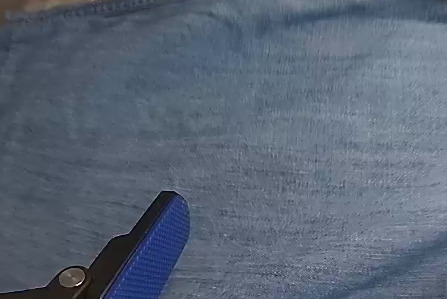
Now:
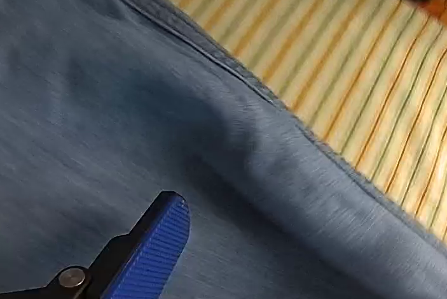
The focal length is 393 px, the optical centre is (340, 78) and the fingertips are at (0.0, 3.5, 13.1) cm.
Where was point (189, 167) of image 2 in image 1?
[188, 122]
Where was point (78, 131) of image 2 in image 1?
[94, 135]
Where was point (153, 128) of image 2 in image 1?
[154, 103]
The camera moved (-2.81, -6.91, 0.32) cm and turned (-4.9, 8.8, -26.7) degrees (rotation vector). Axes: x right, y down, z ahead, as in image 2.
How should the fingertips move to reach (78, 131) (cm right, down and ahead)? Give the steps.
Same point in image 1: (94, 135)
Lens distortion: too large to triangulate
Depth ≈ 13.6 cm
Right of the camera ≈ -10.9 cm
Down from the camera ≈ 2.2 cm
From the fingertips = (right, down, depth) - fingertips = (-10.9, 2.2, 13.6) - (0.0, 3.5, 13.1) = (-10.9, -1.3, 0.5) cm
Would closing now pinch that exact spot? no
